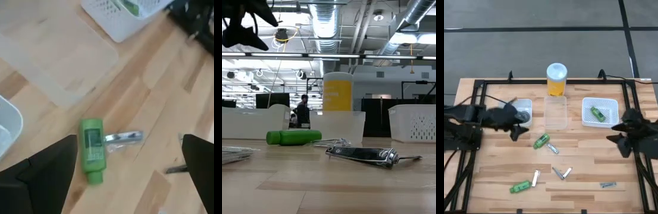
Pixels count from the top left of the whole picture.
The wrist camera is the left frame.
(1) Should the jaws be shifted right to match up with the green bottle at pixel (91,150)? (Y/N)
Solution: N
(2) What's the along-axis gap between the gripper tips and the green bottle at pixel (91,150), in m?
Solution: approximately 0.152 meters
